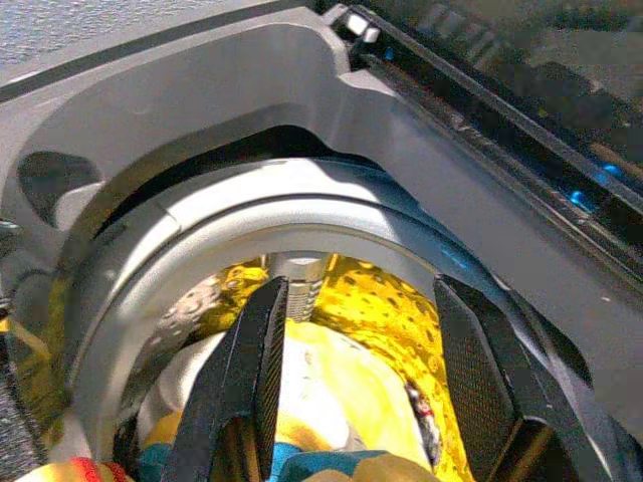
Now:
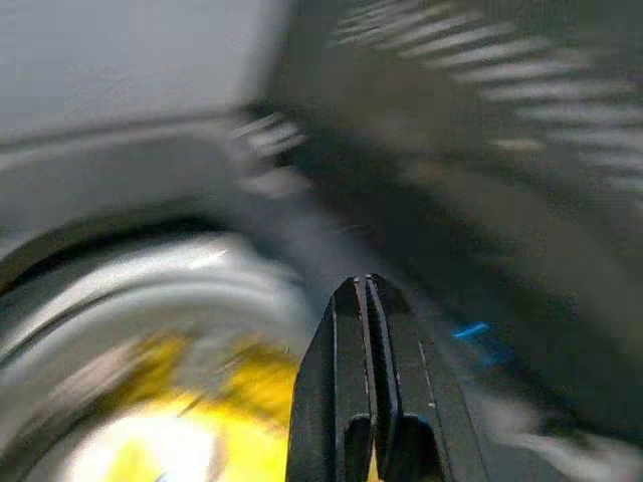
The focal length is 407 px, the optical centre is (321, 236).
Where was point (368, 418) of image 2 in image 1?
on the gripper
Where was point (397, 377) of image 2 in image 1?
on the gripper
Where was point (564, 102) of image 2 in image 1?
out of view
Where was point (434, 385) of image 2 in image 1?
on the gripper
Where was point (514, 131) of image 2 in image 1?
out of view
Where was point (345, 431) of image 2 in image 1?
on the gripper
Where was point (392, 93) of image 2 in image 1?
out of view
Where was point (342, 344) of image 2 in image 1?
on the gripper
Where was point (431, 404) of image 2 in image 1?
on the gripper
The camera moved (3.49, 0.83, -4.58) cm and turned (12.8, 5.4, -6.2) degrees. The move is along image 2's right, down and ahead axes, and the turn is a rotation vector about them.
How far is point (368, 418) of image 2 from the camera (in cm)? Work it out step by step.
Match in image 1: it moves with the camera, so can't triangulate
Estimated depth ≈ 6.7 cm
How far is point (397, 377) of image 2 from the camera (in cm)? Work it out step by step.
Match in image 1: it moves with the camera, so can't triangulate
Estimated depth ≈ 7.2 cm
